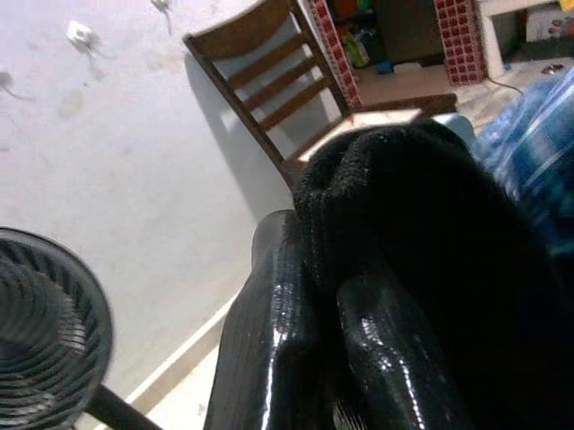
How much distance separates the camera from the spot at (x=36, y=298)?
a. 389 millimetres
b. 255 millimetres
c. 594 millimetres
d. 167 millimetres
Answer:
a. 389 millimetres
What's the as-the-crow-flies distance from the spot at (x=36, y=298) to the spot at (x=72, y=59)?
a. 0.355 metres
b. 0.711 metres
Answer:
b. 0.711 metres
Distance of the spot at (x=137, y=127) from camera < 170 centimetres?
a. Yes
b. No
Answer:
a. Yes
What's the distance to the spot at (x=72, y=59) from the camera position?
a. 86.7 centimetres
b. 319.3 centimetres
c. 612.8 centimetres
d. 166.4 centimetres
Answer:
a. 86.7 centimetres
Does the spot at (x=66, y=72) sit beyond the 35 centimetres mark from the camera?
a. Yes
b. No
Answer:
a. Yes
